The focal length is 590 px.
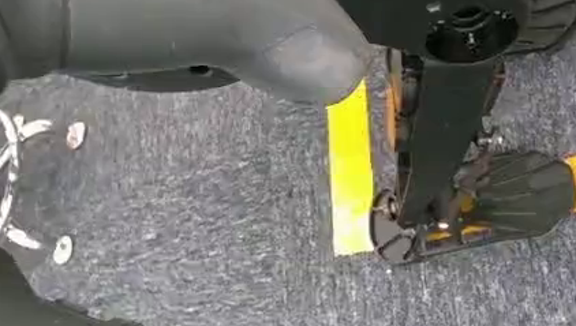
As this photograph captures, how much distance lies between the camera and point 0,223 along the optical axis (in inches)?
45.00

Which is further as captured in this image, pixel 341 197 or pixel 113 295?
pixel 113 295

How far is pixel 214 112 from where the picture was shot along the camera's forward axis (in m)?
0.964

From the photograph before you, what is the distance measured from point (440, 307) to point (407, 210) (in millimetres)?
142

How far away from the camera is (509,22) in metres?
0.303

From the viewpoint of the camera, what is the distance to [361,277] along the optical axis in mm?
725

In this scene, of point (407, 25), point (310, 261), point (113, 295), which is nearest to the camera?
point (407, 25)

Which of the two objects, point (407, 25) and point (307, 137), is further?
point (307, 137)

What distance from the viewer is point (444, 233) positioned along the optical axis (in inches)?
25.59

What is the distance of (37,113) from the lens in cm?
121.9

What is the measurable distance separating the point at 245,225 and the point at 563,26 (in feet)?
1.618

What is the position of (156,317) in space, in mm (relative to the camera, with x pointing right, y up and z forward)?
(-196, -234, 907)

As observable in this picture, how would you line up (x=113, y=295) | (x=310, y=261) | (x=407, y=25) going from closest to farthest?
(x=407, y=25) < (x=310, y=261) < (x=113, y=295)

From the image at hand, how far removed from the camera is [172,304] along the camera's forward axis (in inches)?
35.21

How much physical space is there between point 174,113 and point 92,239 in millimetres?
252

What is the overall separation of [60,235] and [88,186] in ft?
0.321

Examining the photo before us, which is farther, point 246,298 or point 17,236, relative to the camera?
point 17,236

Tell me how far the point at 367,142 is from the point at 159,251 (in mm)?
380

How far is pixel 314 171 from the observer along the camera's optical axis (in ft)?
2.690

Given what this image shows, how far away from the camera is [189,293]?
0.882 m

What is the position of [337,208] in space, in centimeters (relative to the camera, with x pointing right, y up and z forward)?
(6.7, -6.0, 77.9)

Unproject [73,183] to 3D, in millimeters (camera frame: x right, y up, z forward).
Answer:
(-372, -39, 1098)

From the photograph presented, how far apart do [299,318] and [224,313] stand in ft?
0.419
